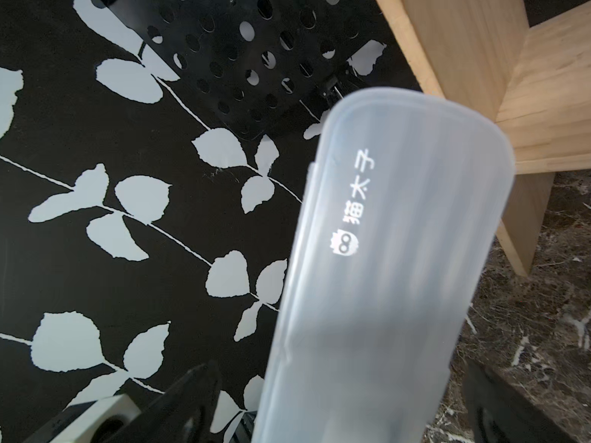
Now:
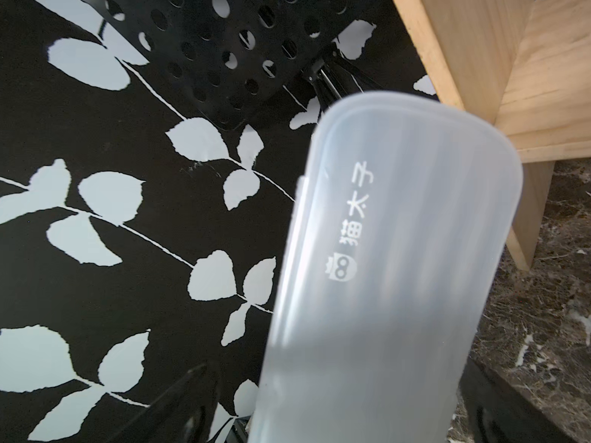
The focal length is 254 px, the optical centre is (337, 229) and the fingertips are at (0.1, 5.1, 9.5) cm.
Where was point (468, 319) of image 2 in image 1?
[459, 302]
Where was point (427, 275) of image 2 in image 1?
[425, 255]
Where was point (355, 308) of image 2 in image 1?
[357, 283]
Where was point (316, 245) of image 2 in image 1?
[322, 224]
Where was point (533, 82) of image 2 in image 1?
[523, 104]
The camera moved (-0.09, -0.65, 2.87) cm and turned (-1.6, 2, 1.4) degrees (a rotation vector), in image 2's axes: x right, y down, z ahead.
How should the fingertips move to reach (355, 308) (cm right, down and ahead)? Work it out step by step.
In image 1: (357, 283)
Lens distortion: small
With the camera's turn undone = (357, 283) rotated by (1.6, -2, -1.4) degrees = (349, 275)
Parallax in y = 275 − 308 = -33 px
Pixels from centre = 275 − 229 = 46 px
Depth = (focal length × move down − pixels from centre × move ahead) ÷ parallax = (254 × (-0.65) − 46 × 2.87) ÷ (-33) = (-165.1 − 132.02) ÷ (-33) = -297.12 ÷ (-33) = 9.0 cm
Right of the camera ≈ 0.6 cm
Down from the camera ≈ 2.6 cm
Offset = (right, down, depth) − fingertips = (0.6, 2.6, 9.0) − (0.1, 5.1, 9.5) = (0.5, -2.5, -0.5) cm
If I closed now, would that point be between the fingertips? no
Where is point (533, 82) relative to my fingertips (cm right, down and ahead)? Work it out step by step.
In image 1: (523, 104)
Lens distortion: small
With the camera's turn undone = (523, 104) rotated by (1.6, -2, -1.4) degrees = (509, 94)
Parallax in x = 509 − 533 = -24 px
Pixels from centre = 509 − 337 = 172 px
Depth = (focal length × move right − pixels from centre × move ahead) ÷ parallax = (254 × (-0.09) − 172 × 2.87) ÷ (-24) = (-22.86 − 493.64) ÷ (-24) = -516.5 ÷ (-24) = 21.5 cm
Right of the camera ≈ 16.6 cm
Down from the camera ≈ -11.7 cm
Offset = (right, down, depth) − fingertips = (16.6, -11.7, 21.5) − (0.1, 5.1, 9.5) = (16.5, -16.8, 12.0) cm
If I closed now, would that point be between the fingertips? no
